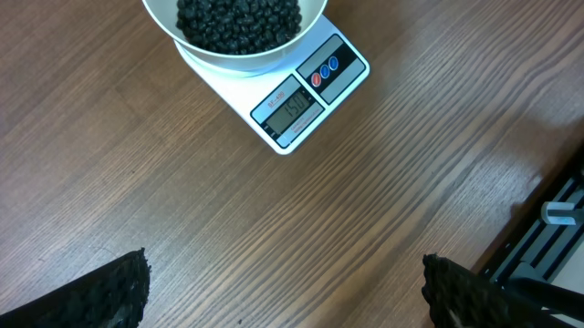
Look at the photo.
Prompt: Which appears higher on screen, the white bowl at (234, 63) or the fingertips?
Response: the white bowl at (234, 63)

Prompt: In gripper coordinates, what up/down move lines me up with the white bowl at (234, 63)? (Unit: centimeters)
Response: up: 3.8 cm

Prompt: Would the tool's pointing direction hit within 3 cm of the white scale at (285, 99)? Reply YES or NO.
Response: YES

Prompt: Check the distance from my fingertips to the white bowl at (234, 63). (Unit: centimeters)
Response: 21.5 cm

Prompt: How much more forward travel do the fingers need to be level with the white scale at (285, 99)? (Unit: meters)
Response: 0.255 m

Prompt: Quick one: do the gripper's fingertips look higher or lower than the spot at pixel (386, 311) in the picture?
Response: higher

